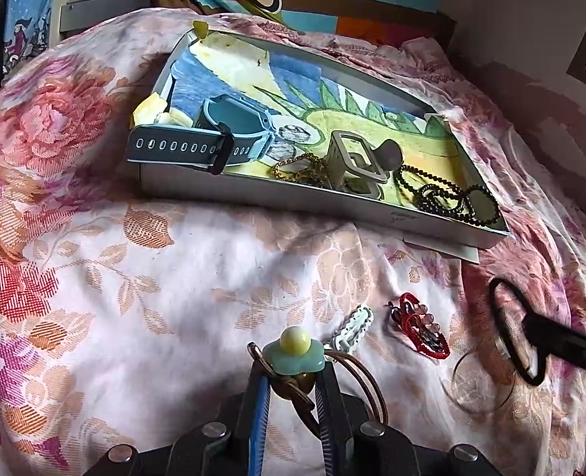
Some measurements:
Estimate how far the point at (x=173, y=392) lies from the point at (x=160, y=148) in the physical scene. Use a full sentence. Between the point at (x=160, y=148) and the point at (x=173, y=392), the distance is 4.4 inches.
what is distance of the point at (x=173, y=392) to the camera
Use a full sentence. The distance between the camera and the point at (x=173, y=392) comes out to 4.3 inches.
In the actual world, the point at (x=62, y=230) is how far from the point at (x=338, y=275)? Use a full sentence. The distance separating the point at (x=62, y=230) and the point at (x=338, y=275) is roughly 6.4 inches.
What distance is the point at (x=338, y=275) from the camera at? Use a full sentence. In this image, the depth of the point at (x=338, y=275) is roughly 7.3 inches.
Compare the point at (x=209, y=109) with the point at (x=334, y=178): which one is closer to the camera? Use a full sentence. The point at (x=209, y=109) and the point at (x=334, y=178) differ in depth, and the closer of them is the point at (x=209, y=109).
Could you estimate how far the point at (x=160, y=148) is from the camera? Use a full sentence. In camera coordinates, the point at (x=160, y=148) has a depth of 5.3 inches.
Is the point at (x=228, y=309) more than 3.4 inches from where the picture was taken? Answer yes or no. yes
